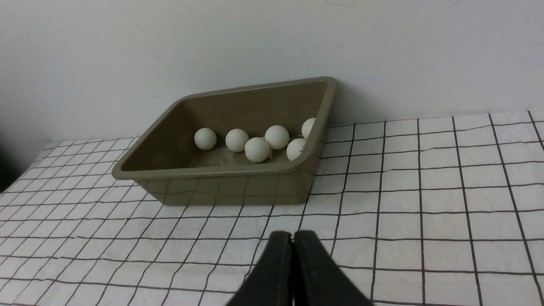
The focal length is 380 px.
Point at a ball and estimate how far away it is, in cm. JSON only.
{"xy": [276, 135], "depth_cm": 61.0}
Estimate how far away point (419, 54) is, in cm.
53.6
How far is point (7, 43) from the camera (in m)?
0.767
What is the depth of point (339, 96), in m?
0.617
